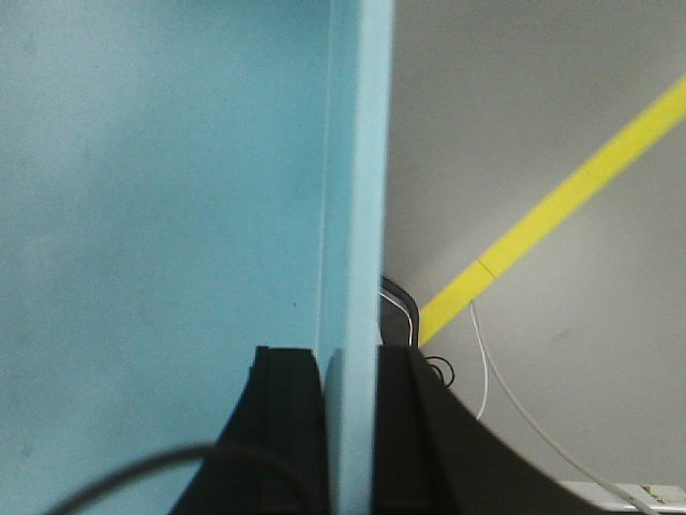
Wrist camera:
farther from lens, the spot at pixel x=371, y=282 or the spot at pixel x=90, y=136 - the spot at pixel x=90, y=136
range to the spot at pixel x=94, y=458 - 189 mm
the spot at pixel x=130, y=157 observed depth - 168 mm
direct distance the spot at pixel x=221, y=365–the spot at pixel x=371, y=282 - 101 mm
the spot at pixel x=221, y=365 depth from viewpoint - 183 mm
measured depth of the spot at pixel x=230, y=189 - 171 mm
